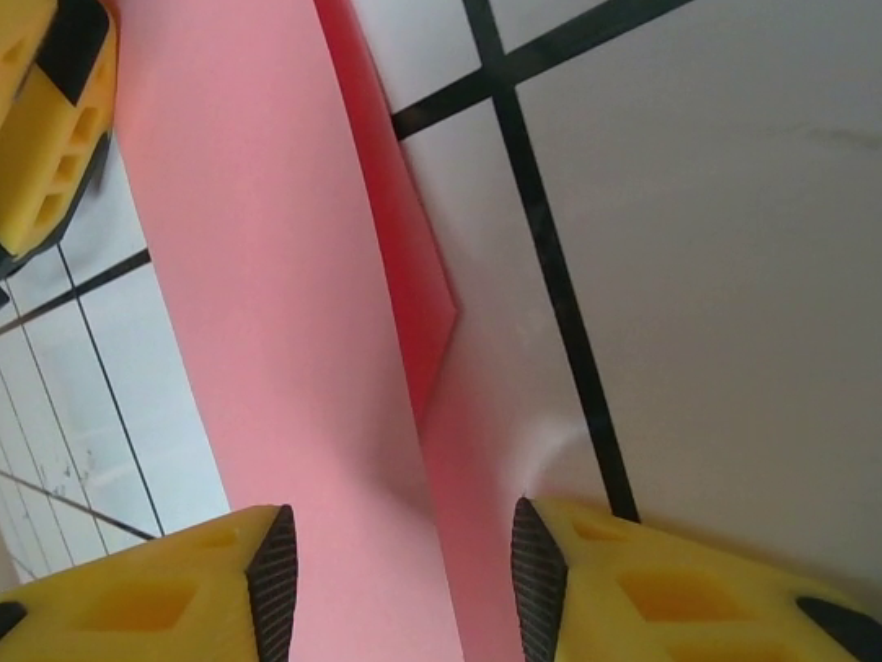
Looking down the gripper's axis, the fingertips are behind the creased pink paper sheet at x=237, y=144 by 59mm.
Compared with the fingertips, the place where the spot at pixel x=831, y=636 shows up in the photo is lower.
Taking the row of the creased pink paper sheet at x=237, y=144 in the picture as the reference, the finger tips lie below it.
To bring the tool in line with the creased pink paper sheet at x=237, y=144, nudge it left.
